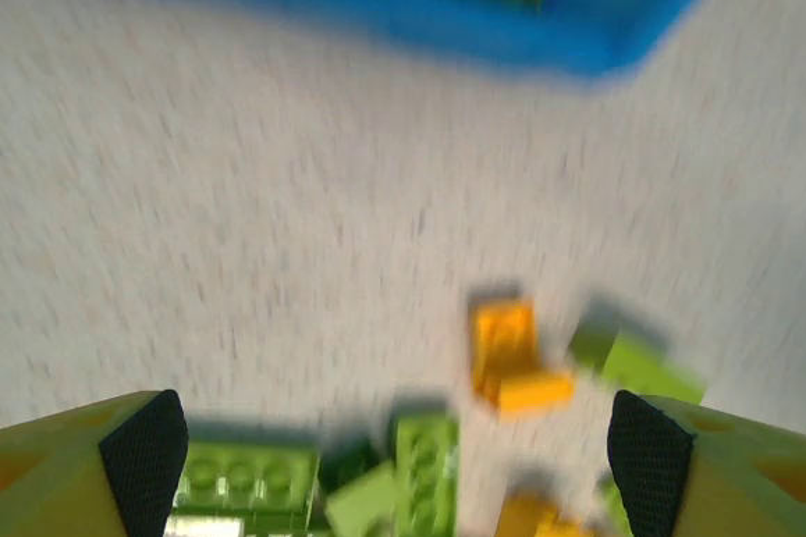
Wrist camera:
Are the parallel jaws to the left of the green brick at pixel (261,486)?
no
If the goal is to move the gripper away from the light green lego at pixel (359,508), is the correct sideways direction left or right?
right
